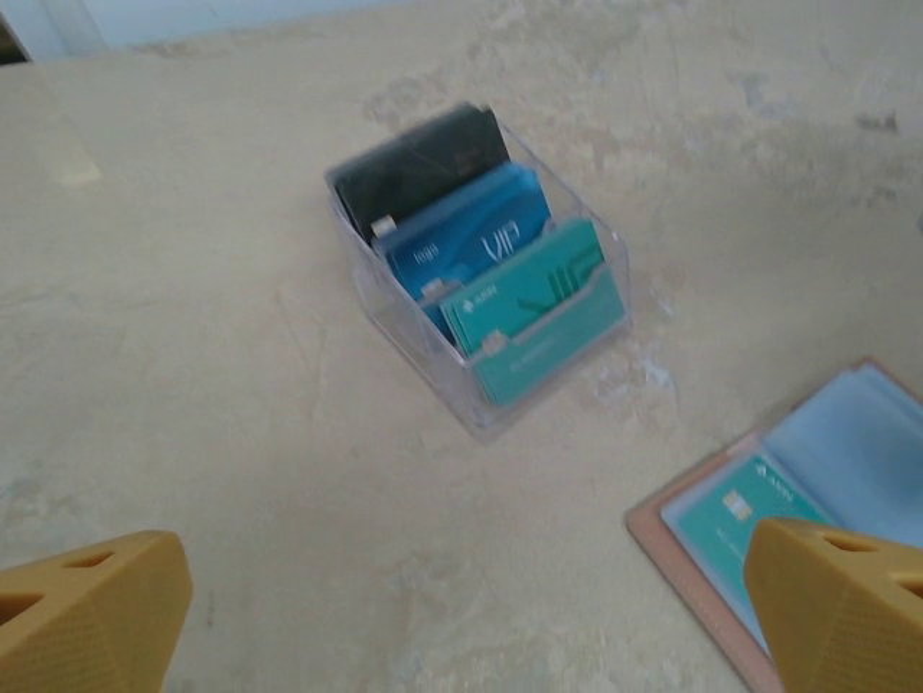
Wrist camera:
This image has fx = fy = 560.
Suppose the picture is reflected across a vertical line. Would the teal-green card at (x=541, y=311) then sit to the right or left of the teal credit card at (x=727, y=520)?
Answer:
right
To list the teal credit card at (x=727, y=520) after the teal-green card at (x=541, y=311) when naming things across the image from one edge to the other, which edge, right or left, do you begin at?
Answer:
left
